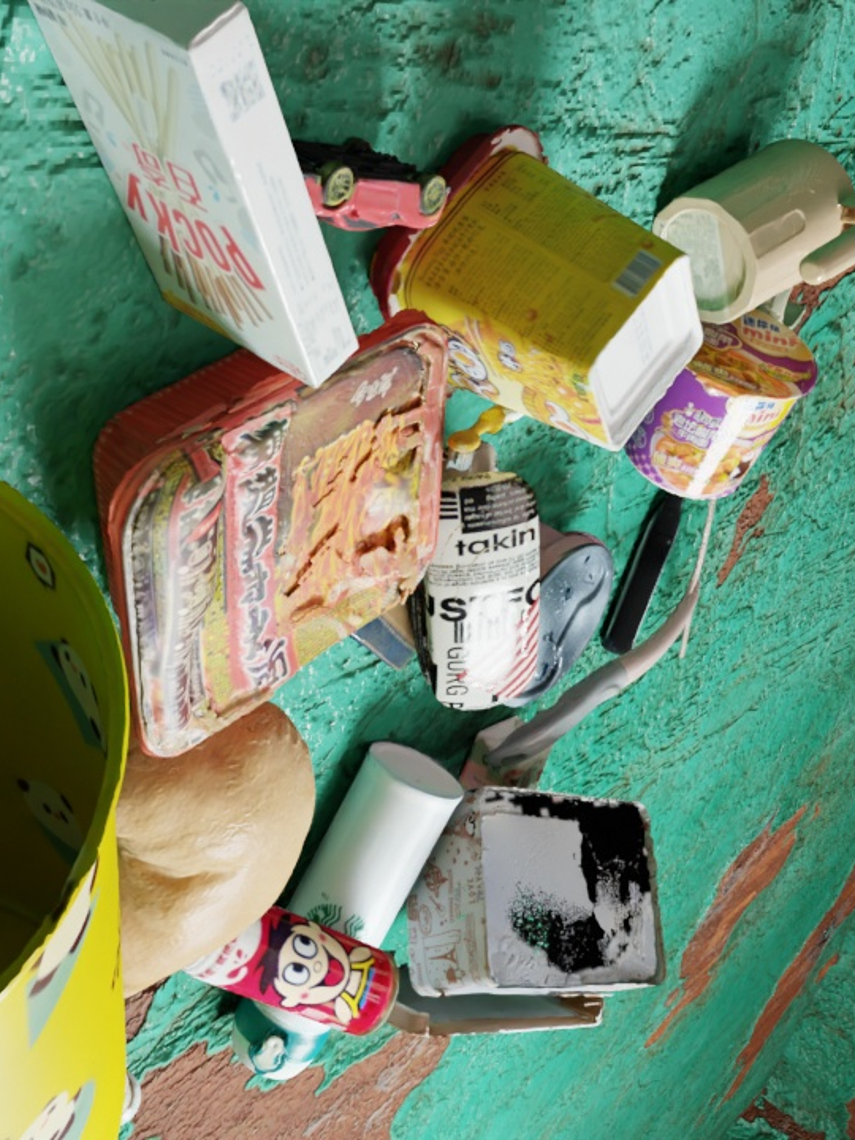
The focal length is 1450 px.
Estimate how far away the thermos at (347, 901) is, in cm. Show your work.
Edge pixels: (426, 755), (256, 1075)
Real span across the line of sight ≈ 23.1 cm
Span in the image = √((426 - 256)² + (1075 - 755)²) = 362 px
Distance = focal length · real span / span in the image = 1450 · 23.1 / 362 = 92.5 cm
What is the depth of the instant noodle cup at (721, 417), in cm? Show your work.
Edge pixels: (782, 322), (658, 488)
Real span across the line of sight ≈ 13.3 cm
Span in the image = √((782 - 658)² + (488 - 322)²) = 207 px
Distance = focal length · real span / span in the image = 1450 · 13.3 / 207 = 93.2 cm
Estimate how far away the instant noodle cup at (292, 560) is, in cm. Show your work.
Edge pixels: (424, 316), (148, 754)
Real span across the line of sight ≈ 22.6 cm
Span in the image = √((424 - 148)² + (754 - 316)²) = 518 px
Distance = focal length · real span / span in the image = 1450 · 22.6 / 518 = 63.3 cm
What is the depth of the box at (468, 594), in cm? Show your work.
Edge pixels: (481, 443), (471, 712)
Real span across the line of sight ≈ 14.6 cm
Span in the image = √((481 - 471)² + (712 - 443)²) = 269 px
Distance = focal length · real span / span in the image = 1450 · 14.6 / 269 = 78.7 cm
